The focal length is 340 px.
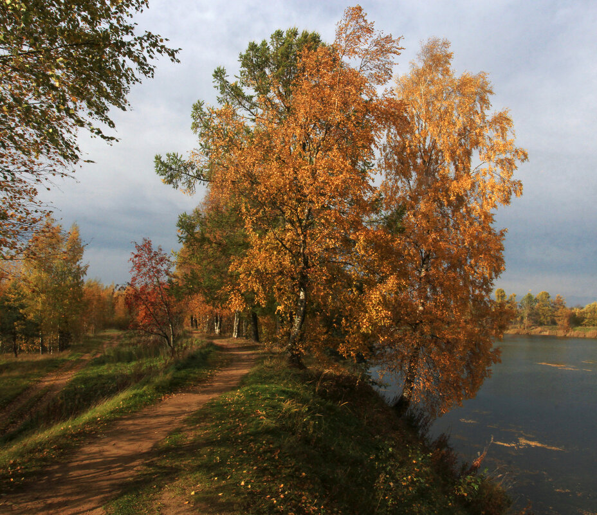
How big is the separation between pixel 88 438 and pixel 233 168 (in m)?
7.90

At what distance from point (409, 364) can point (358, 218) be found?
6.03 metres

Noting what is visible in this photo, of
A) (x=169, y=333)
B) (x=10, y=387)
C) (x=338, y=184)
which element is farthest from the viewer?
(x=169, y=333)

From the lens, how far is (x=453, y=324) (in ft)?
38.1

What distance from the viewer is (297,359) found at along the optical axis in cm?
1220

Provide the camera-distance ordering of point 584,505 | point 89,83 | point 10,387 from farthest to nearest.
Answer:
point 10,387 → point 584,505 → point 89,83

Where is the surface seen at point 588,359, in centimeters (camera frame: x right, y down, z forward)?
(3528, 1242, 4084)

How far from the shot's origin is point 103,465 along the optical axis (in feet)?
18.9

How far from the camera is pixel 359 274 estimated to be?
10.6 m

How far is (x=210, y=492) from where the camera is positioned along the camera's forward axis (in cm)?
510

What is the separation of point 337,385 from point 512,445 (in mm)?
9946

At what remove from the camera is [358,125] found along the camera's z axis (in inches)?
434

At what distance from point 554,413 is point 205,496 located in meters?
23.6

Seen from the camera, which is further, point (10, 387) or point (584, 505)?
point (10, 387)

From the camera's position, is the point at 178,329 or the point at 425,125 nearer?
the point at 425,125

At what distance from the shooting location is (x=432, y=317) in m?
11.4

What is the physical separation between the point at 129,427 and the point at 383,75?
490 inches

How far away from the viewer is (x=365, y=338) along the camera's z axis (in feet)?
38.7

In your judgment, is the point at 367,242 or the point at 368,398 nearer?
the point at 367,242

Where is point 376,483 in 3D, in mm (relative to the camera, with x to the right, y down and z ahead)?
(1725, 5038, 7480)

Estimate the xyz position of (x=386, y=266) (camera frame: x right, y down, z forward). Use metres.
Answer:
(2.69, 0.28, 10.29)

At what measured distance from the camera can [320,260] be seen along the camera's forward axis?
428 inches

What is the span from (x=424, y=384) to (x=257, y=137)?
10.3 meters
